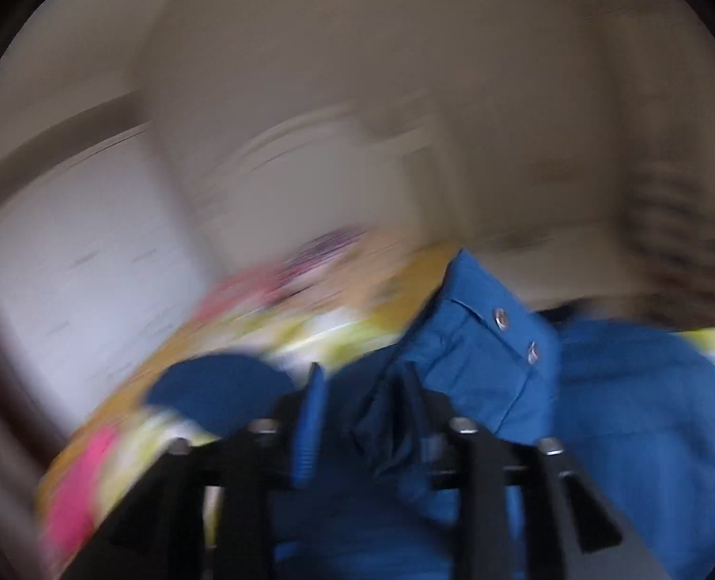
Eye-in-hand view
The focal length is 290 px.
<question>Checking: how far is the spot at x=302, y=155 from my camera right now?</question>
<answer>1.114m.</answer>
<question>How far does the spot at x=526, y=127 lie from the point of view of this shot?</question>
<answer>0.701m.</answer>
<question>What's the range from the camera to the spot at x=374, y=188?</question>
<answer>1.064m.</answer>
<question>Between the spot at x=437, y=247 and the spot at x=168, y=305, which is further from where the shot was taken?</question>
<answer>The spot at x=168, y=305.</answer>
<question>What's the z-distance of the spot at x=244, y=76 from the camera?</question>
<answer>1.005m.</answer>
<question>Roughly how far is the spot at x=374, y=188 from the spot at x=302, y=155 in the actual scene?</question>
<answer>0.346m.</answer>
